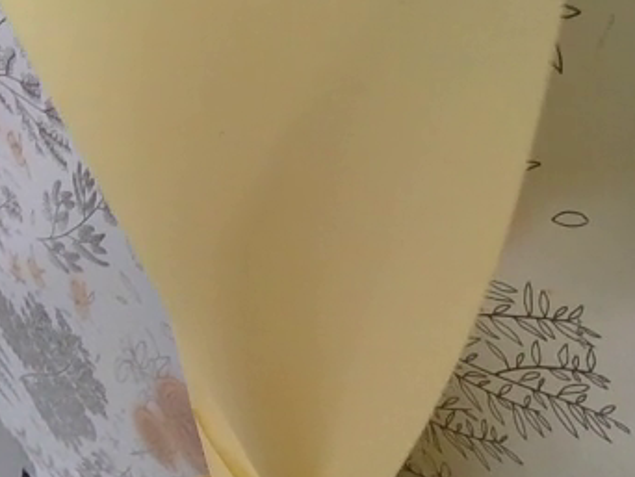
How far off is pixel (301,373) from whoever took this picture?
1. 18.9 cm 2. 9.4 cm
2
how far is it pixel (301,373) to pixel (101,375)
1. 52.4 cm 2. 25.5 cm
2
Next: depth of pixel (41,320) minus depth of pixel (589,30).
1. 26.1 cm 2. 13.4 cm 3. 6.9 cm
1
